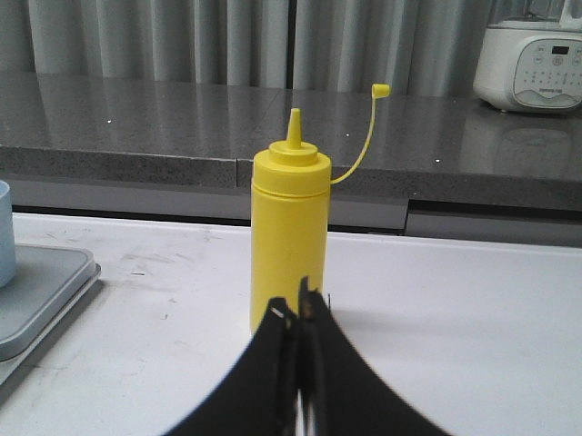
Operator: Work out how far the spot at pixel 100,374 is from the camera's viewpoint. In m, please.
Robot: about 0.351 metres
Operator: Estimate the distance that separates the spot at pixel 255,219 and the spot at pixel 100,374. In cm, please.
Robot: about 17.1 centimetres
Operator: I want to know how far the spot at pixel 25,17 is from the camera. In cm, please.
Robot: about 117.3 centimetres
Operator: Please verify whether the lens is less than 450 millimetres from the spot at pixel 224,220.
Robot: no
